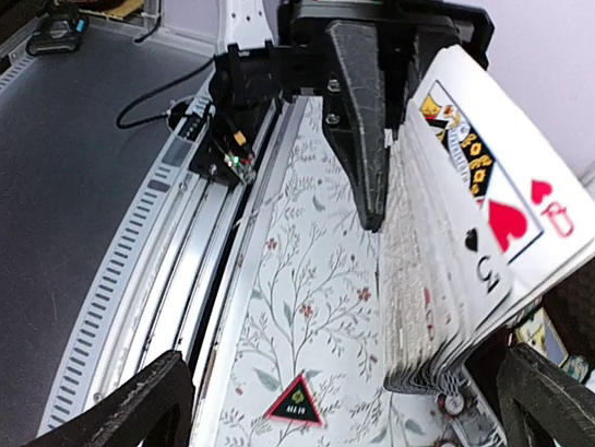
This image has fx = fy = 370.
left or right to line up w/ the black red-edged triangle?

left

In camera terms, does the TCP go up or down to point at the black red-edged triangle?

down

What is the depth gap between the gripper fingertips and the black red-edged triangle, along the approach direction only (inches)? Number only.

5.6

